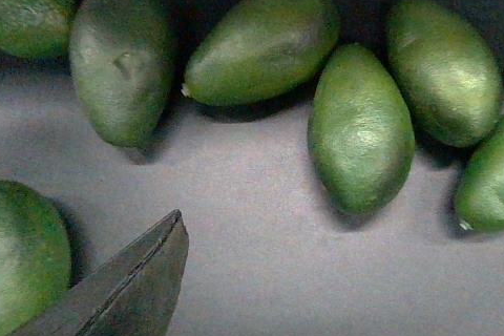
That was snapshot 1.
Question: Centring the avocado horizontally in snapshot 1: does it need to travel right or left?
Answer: left

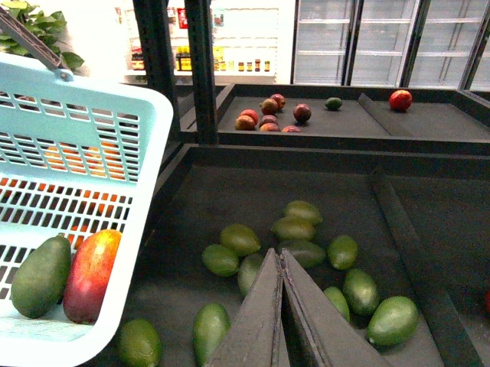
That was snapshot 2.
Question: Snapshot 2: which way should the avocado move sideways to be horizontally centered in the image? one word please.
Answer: right

